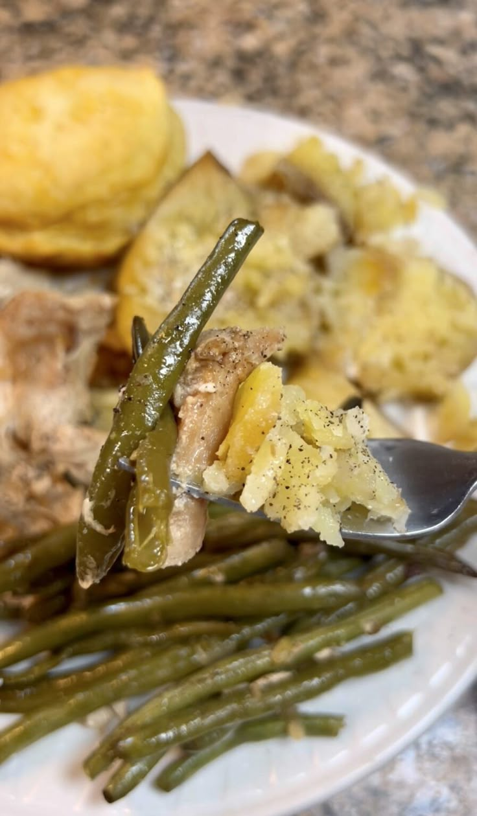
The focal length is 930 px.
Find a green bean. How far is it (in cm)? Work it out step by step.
Position in the image: (151, 398)
Edges: (79, 581), (236, 219)
Span in pixels = √((236 - 79)² + (581 - 219)²) = 395 px
Actual span ≈ 6.7 cm
Depth = focal length · actual span / span in pixels = 930 · 6.7 / 395 = 15.8 cm
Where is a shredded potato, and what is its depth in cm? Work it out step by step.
Position in the image: (300, 460)
Edges: (232, 420), (404, 521)
Span in pixels = √((404 - 232)² + (521 - 420)²) = 199 px
Actual span ≈ 3.4 cm
Depth = focal length · actual span / span in pixels = 930 · 3.4 / 199 = 15.9 cm
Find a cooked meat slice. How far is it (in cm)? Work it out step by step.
Position in the image: (209, 419)
Edges: (167, 565), (234, 328)
Span in pixels = √((234 - 167)² + (565 - 328)²) = 246 px
Actual span ≈ 4.2 cm
Depth = focal length · actual span / span in pixels = 930 · 4.2 / 246 = 15.9 cm
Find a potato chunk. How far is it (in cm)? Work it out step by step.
Position in the image: (260, 274)
Edges: (130, 248), (311, 264)
Span in pixels = √((311 - 130)² + (264 - 248)²) = 182 px
Actual span ≈ 5.0 cm
Depth = focal length · actual span / span in pixels = 930 · 5.0 / 182 = 25.5 cm
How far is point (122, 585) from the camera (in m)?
0.216
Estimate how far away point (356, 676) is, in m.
0.211
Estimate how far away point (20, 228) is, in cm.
25.5
